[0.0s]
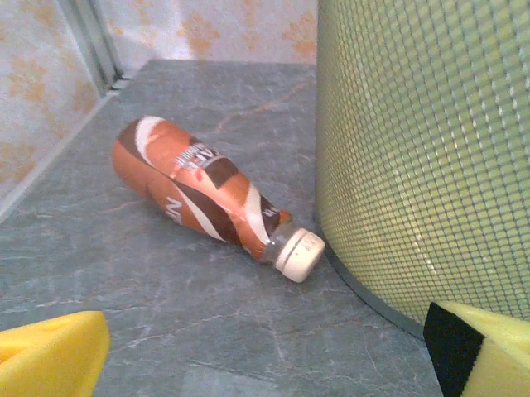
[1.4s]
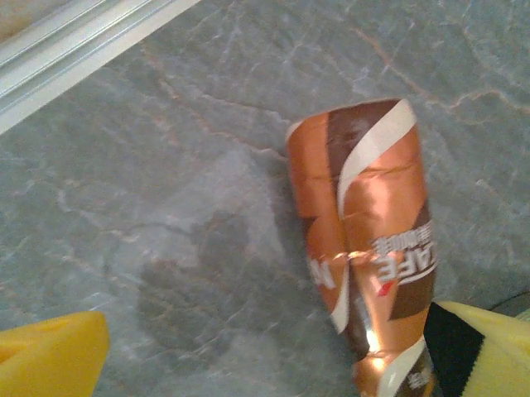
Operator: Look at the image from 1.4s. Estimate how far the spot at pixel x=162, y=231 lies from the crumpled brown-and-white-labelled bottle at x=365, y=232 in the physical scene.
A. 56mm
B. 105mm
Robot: B
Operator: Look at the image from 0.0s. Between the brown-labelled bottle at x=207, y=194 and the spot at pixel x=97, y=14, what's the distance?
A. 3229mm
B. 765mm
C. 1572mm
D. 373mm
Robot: D
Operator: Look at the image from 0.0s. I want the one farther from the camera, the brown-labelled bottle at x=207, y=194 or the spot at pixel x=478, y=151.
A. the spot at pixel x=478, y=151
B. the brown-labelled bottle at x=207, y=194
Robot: B
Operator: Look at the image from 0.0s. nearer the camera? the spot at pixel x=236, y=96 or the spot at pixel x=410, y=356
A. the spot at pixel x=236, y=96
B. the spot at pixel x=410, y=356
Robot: B
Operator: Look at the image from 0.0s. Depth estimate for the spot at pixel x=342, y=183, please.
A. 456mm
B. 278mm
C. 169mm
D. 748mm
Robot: C
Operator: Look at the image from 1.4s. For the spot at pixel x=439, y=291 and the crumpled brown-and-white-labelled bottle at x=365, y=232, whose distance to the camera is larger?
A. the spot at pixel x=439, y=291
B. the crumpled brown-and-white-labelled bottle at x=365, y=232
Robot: A
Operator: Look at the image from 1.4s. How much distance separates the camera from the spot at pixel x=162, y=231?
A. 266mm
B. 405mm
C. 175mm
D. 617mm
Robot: C
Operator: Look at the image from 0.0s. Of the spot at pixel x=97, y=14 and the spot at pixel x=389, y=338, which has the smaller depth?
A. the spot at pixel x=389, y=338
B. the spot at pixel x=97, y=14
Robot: A
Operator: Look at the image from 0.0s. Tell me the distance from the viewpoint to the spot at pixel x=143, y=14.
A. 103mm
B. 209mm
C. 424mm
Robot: C
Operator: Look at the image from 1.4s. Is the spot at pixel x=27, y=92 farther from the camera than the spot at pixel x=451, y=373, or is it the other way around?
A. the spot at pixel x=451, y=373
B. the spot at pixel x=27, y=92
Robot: B
